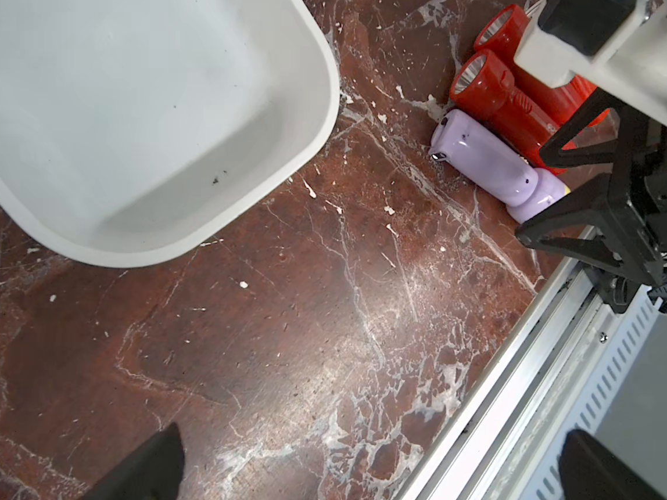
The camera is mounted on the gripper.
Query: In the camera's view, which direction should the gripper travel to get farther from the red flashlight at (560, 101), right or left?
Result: left
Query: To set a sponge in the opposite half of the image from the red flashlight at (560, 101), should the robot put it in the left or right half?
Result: left
